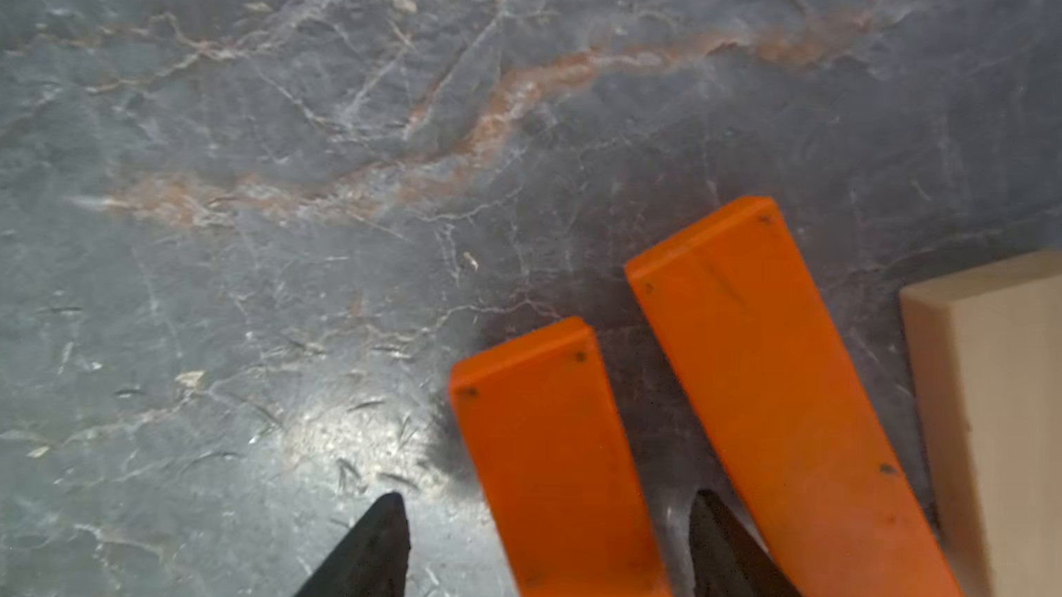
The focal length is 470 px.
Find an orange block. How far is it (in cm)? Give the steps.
Position in the image: (725, 292)
Endpoints: (726, 470), (868, 402)
Span in pixels = √((868 − 726)² + (470 − 402)²) = 157 px
Real span ≈ 2.8 cm
Distance = focal length × real span ÷ span in pixels = 470 × 2.8 ÷ 157 = 8.4 cm
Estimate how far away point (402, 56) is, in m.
0.098
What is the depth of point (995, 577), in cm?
9.0
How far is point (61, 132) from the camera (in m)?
0.105
